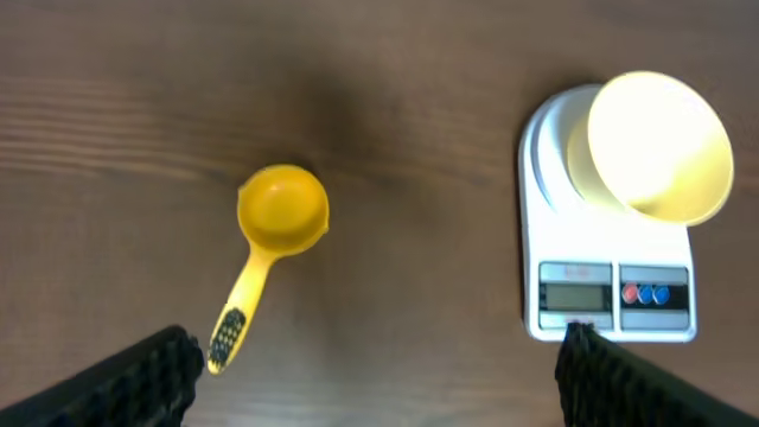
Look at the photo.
Question: how far the yellow scoop seen at x=282, y=205 from gripper fingers
Report lengths in millimetres. Reply in plain English.
Answer: It's 221 millimeters.

Question: I need to know whether the white scale seen at x=607, y=260 is less than 600 millimeters from the hand's fingertips. (yes/no)
Answer: yes

